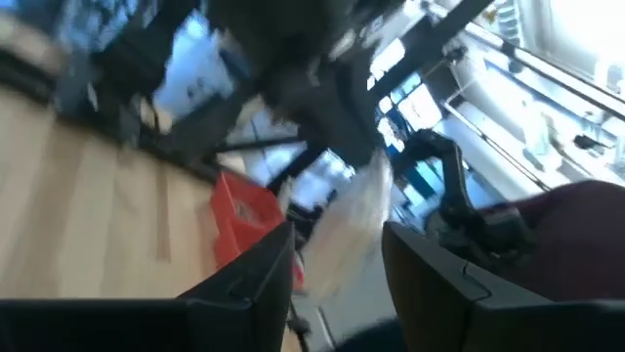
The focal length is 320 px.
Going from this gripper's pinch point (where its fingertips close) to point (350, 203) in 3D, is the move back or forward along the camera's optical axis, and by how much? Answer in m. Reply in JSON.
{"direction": "forward", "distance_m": 0.083}

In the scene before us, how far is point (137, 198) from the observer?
1.532 feet

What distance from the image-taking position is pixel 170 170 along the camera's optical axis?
577 mm

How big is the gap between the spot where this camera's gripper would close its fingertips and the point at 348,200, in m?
0.09

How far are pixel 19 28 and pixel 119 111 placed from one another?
0.23 meters

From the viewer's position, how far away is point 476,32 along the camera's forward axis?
298.6 cm

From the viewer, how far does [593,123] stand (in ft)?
10.09

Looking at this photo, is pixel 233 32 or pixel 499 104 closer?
pixel 233 32

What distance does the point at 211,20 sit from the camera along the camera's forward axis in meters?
0.17

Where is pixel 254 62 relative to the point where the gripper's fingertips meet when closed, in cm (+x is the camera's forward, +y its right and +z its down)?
(6.6, -4.3, -8.4)

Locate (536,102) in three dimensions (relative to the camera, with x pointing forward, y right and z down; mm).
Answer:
(3717, 2636, -911)

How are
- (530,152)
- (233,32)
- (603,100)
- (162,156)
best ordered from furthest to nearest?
1. (530,152)
2. (603,100)
3. (162,156)
4. (233,32)

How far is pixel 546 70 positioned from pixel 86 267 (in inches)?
121.84

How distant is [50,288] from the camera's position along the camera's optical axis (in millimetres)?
303

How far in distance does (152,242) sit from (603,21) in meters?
3.52

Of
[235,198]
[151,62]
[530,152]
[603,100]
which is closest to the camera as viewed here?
[151,62]

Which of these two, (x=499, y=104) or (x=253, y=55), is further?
(x=499, y=104)

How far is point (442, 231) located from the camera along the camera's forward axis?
634 mm

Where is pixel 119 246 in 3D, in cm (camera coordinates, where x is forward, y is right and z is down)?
(39.0, -24.2, 8.4)

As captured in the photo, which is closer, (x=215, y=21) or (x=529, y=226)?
(x=215, y=21)

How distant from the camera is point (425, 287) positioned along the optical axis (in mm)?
75

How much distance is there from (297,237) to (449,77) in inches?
186.98

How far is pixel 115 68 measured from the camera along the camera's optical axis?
0.45 meters

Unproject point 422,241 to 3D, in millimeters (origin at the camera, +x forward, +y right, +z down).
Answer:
(88, 30, 17)

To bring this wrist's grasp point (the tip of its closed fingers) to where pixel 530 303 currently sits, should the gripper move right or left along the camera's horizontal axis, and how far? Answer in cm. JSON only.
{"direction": "right", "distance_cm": 2.8}

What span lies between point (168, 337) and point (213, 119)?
5.46 inches

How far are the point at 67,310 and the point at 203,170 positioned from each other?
2.065ft
